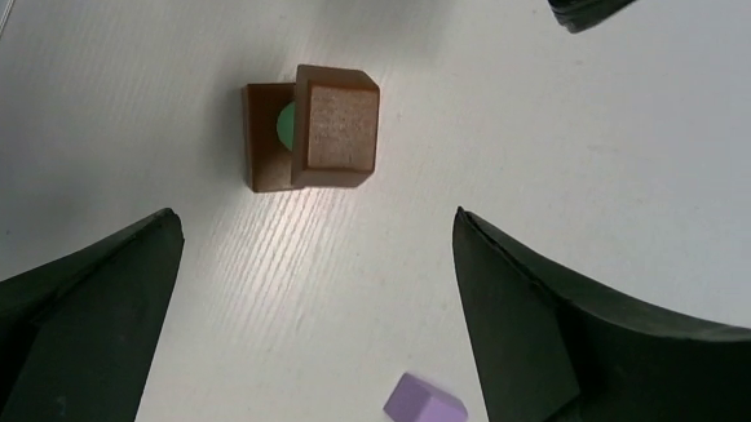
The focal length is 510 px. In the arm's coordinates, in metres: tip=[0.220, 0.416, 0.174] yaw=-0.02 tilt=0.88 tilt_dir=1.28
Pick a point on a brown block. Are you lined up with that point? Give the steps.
Brown block: pixel (335, 100)
Going straight down, the gripper lands at: (251, 182)
Gap right in the picture ≈ 0.019 m
Gap up in the picture ≈ 0.039 m
Picture right, in the arm's axes = (cos(yaw), sin(yaw)) = (cos(-0.02), sin(-0.02)) = (1.000, -0.020)
Picture up, in the arm's axes = (-sin(yaw), cos(yaw)) = (0.020, 1.000)
Move = gap right · picture right + gap up · picture up = 0.019 · (1.000, -0.020) + 0.039 · (0.020, 1.000) = (0.020, 0.039) m
Target = tip + move = (0.220, 0.416) + (0.020, 0.039) = (0.240, 0.455) m
Distance to move = √(0.020² + 0.039²) = 0.044 m
Lined up (within 0.02 m)? 0.044 ≥ 0.02, so no
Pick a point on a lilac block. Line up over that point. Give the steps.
Lilac block: pixel (428, 412)
Going straight down, the gripper lands at: (251, 182)
Gap right in the picture ≈ 0.114 m
Gap up in the picture ≈ -0.151 m
Picture right, in the arm's axes = (cos(yaw), sin(yaw)) = (cos(-0.02), sin(-0.02)) = (1.000, -0.020)
Picture up, in the arm's axes = (-sin(yaw), cos(yaw)) = (0.020, 1.000)
Move = gap right · picture right + gap up · picture up = 0.114 · (1.000, -0.020) + (-0.151) · (0.020, 1.000) = (0.111, -0.153) m
Target = tip + move = (0.220, 0.416) + (0.111, -0.153) = (0.331, 0.263) m
Distance to move = √(0.111² + (-0.153)²) = 0.189 m
Lined up to begin with (within 0.02 m)? 0.189 ≥ 0.02, so no
